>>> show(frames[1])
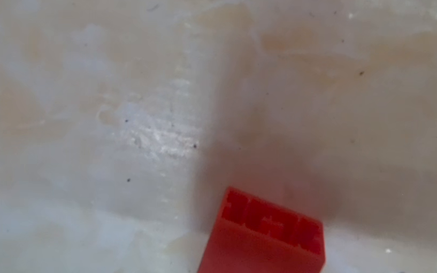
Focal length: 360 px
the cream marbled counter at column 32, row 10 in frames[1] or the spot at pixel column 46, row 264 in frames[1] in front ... The cream marbled counter at column 32, row 10 in frames[1]
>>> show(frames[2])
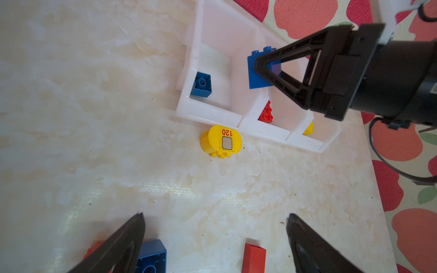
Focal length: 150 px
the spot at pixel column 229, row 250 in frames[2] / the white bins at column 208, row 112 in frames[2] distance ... 19.9 cm
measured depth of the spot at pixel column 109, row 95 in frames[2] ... 20.5 cm
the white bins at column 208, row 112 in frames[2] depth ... 22.8 cm
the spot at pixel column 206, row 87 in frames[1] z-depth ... 10.2 cm
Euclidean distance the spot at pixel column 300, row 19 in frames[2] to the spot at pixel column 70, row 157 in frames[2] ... 62.4 cm
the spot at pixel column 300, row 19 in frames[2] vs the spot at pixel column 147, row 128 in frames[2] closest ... The spot at pixel column 147, row 128 in frames[2]
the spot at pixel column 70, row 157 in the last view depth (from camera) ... 17.1 cm
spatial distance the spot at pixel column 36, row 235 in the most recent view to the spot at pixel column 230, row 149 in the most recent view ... 22.6 cm
